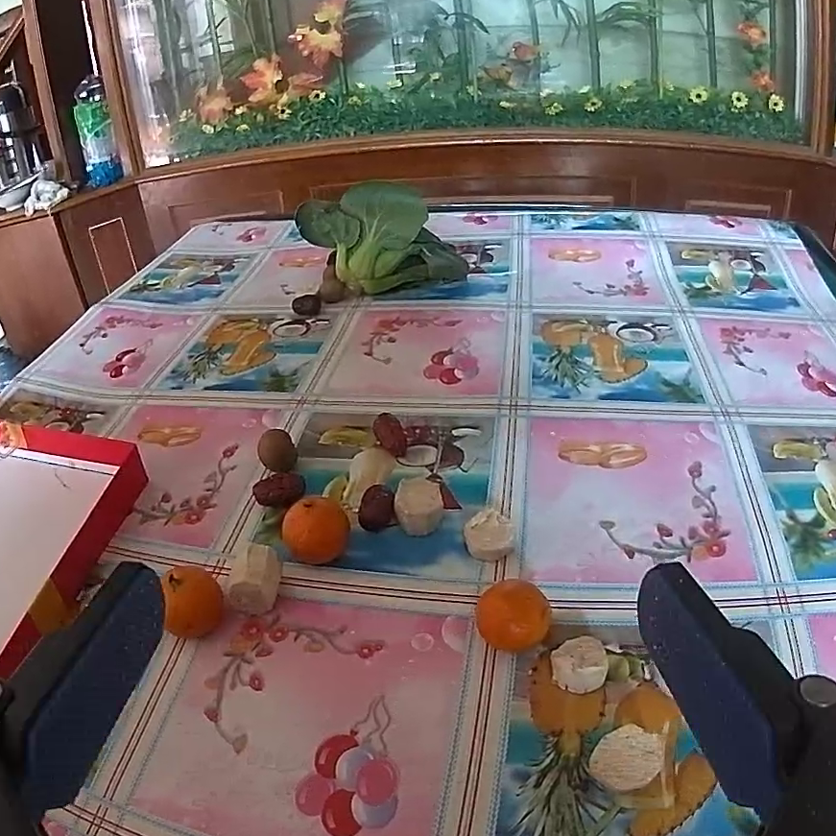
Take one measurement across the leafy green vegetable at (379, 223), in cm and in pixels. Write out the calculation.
Physical size ≈ 9.7 cm
Edge pixels: (372, 182), (390, 289)
Size in the image = sqrt((390 - 372)^2 + (289 - 182)^2) = 109 px
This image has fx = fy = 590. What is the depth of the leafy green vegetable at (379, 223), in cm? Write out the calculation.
Depth = focal length * physical size / size in the image = 590 * 9.7 / 109 = 52.5 cm
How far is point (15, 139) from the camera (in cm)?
141.0
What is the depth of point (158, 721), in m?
0.21
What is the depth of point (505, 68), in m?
1.18
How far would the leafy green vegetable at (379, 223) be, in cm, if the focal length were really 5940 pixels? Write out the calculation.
Depth = focal length * physical size / size in the image = 5940 * 9.7 / 109 = 528.6 cm
